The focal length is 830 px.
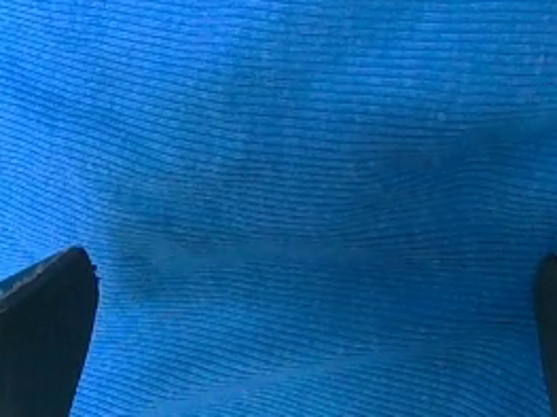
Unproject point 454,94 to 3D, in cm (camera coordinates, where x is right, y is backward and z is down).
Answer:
(2.9, -13.5, -1.9)

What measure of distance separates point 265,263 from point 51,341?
0.045 meters

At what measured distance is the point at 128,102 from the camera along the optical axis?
159 mm

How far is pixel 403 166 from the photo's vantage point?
14.4 cm

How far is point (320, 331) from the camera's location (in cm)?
16.4

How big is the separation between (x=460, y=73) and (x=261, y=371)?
2.98 inches

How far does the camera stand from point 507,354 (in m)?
0.153

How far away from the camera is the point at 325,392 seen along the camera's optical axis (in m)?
0.170

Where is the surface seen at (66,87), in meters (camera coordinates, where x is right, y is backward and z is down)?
(-0.041, -0.165, -0.024)

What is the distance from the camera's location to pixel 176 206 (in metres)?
0.163

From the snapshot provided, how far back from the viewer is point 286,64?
0.475 ft

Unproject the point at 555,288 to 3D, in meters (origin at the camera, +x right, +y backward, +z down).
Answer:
(0.046, -0.135, 0.013)

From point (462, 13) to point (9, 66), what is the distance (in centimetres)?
9.1

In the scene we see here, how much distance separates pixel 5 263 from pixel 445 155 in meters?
0.102

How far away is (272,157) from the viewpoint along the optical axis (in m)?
0.151

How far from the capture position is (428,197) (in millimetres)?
145

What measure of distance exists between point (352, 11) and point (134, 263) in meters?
0.070

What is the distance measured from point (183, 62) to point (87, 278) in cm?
4.2
